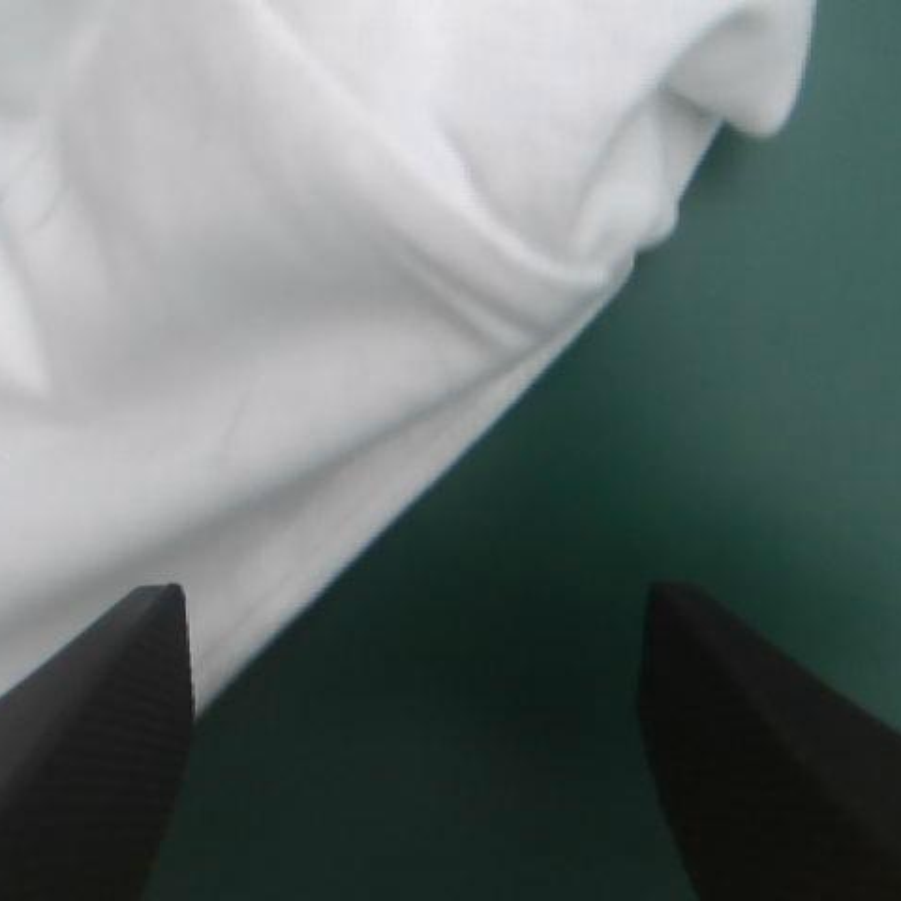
**In this image, is the T-shirt at [177, 282] less than 40 mm from the tips of the fingers?**
no

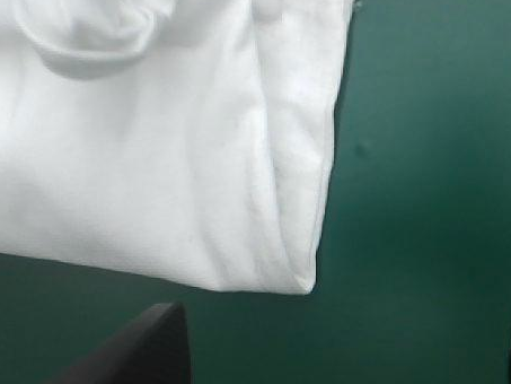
**In this image, is the T-shirt at [148, 142] less than 200 mm from the tips of the fingers?**
yes

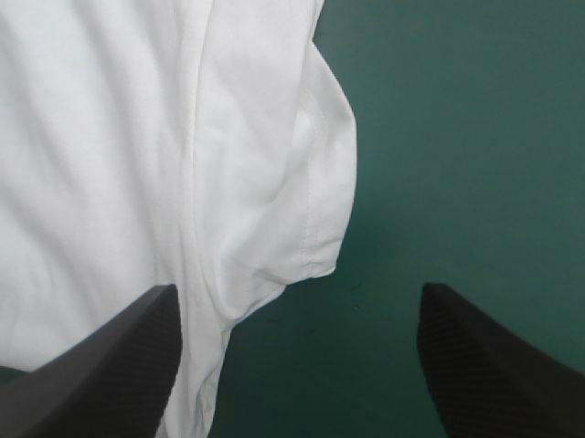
**In this image, is the T-shirt at [111, 137] less than 88 mm from the tips of the fingers?**
no

